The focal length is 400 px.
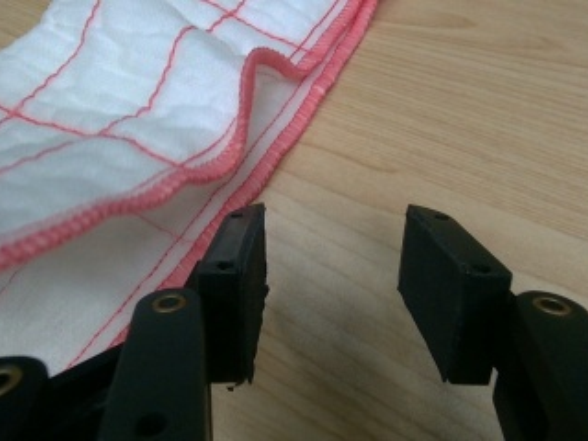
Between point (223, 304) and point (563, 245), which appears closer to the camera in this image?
point (223, 304)

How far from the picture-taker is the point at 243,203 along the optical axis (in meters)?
0.136

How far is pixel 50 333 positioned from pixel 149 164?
6.0 centimetres

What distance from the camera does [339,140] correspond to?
0.488 feet

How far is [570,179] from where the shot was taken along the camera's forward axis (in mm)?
135

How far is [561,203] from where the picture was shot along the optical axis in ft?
0.430

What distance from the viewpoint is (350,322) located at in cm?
11.5

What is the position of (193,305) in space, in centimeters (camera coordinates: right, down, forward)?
(-1.7, 1.5, 6.9)

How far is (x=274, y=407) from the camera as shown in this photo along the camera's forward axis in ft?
0.342

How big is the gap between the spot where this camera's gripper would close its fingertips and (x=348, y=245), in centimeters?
1.7

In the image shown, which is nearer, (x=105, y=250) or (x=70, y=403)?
(x=70, y=403)

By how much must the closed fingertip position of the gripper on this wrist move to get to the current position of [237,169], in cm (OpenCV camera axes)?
(-2.9, -2.7, 3.0)

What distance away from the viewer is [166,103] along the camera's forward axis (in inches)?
5.86

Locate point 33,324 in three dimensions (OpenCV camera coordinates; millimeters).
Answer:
(-77, 31, 118)

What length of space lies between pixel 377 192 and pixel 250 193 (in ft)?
0.143

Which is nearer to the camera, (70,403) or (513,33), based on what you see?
(70,403)

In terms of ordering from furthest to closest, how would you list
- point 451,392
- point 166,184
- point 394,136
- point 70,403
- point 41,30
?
point 41,30, point 394,136, point 166,184, point 451,392, point 70,403

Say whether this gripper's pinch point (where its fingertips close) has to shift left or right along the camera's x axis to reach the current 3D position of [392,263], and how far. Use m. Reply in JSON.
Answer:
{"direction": "right", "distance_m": 0.021}

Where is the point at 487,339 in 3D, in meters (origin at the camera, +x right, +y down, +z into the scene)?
(0.034, 0.021, 0.070)

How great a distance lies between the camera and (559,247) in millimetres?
123

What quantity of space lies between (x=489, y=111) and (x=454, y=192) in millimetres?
42

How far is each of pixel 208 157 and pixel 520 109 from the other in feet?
0.391

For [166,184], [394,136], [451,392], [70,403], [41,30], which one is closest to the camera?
[70,403]

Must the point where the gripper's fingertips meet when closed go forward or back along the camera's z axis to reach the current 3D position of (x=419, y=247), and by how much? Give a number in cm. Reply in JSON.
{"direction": "back", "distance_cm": 2.7}

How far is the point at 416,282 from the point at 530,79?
0.122 metres

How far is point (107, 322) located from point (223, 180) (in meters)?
0.058

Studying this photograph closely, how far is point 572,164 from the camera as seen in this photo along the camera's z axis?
13.9cm
